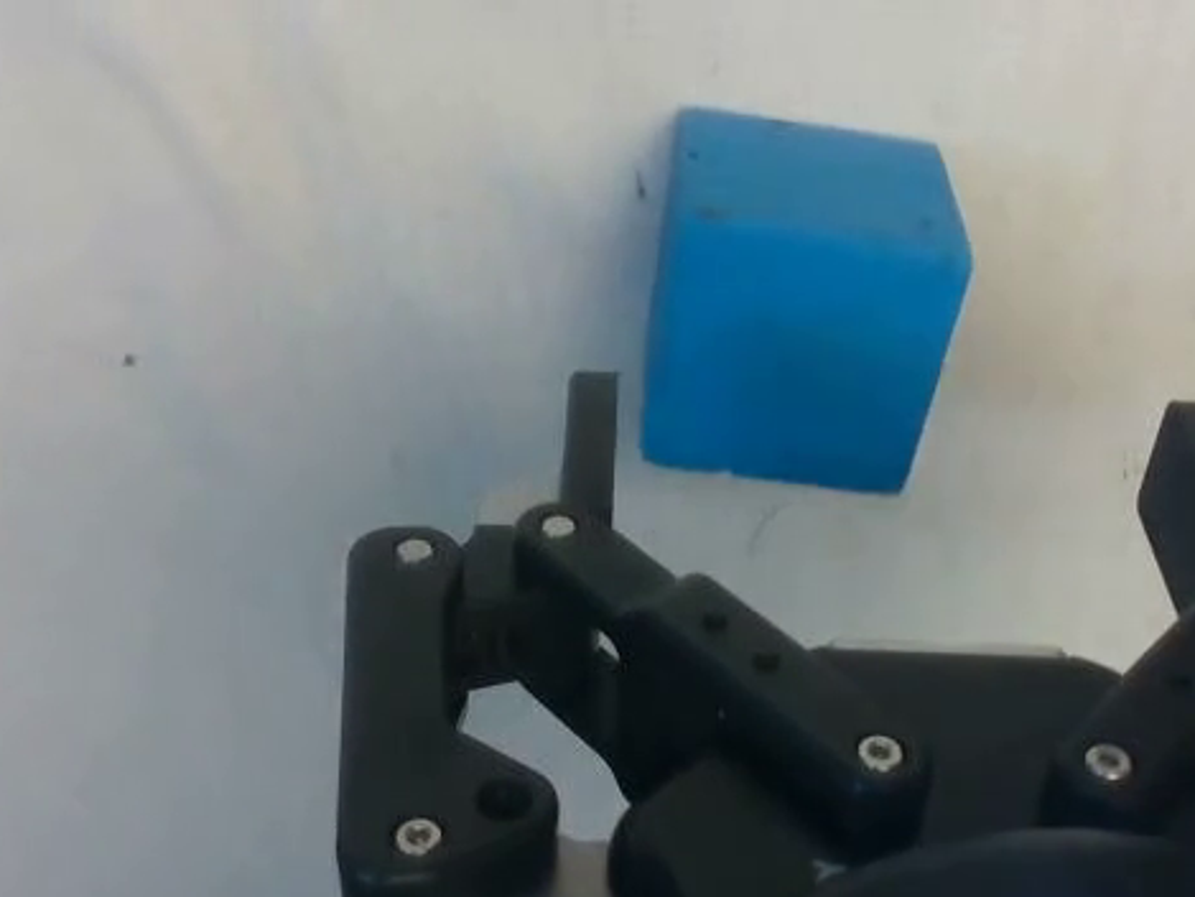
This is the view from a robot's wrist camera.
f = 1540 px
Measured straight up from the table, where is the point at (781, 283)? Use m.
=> around 0.051 meters
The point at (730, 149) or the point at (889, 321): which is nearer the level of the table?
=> the point at (730, 149)
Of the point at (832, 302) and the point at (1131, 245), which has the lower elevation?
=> the point at (1131, 245)
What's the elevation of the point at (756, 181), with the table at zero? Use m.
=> around 0.033 meters
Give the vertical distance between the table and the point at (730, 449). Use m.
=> around 0.047 meters
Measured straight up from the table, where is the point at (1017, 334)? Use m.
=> around 0.000 meters
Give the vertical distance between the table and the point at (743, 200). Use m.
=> around 0.042 meters
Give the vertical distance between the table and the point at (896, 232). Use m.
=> around 0.043 meters
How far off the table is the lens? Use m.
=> around 0.293 meters
